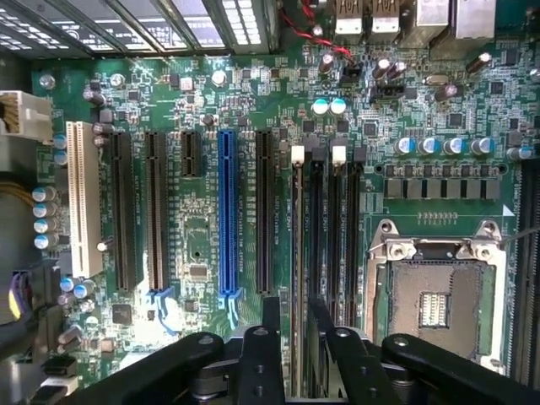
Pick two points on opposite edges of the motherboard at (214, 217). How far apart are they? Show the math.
Actual span ≈ 26.9 cm
Opposite edges: (40, 221), (519, 211)
Span in pixels = √((519 − 40)² + (221 − 211)²) = 479 px
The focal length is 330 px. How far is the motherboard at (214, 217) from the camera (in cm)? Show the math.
Depth = focal length × actual span / span in pixels = 330 × 26.9 / 479 = 18.5 cm
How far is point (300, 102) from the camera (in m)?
0.183
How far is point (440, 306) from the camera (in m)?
0.186
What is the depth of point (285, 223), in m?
0.189
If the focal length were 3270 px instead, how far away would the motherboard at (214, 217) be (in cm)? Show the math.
Depth = focal length × actual span / span in pixels = 3270 × 26.9 / 479 = 183.6 cm
